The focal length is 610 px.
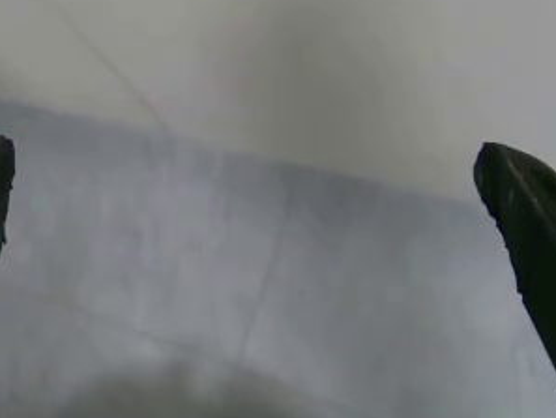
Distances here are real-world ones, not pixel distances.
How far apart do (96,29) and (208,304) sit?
15.29 inches

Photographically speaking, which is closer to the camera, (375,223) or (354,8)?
(354,8)

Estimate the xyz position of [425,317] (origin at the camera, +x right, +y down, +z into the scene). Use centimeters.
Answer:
(15.8, 11.6, 69.3)

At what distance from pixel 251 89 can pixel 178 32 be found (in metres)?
0.087

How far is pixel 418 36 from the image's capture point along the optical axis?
0.358 metres

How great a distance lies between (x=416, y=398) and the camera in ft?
2.206

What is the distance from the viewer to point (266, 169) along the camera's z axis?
0.782 metres

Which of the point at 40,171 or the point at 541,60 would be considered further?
the point at 40,171

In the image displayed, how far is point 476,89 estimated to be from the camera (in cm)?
40.0

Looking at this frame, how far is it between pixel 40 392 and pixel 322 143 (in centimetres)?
48.9

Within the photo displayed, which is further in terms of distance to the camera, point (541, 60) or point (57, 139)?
point (57, 139)

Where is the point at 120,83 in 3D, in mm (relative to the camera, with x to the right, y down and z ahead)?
(-151, -121, 569)

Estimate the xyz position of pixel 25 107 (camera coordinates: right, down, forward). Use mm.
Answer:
(-379, -152, 872)

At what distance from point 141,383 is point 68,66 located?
389 millimetres

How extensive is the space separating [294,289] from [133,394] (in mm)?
233

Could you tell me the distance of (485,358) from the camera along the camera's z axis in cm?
67.0

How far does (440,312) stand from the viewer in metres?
0.691

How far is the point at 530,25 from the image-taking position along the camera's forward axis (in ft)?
1.052

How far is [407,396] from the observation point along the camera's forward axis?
675 mm

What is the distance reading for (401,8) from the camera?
1.101 ft

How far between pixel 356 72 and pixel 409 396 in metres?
0.395
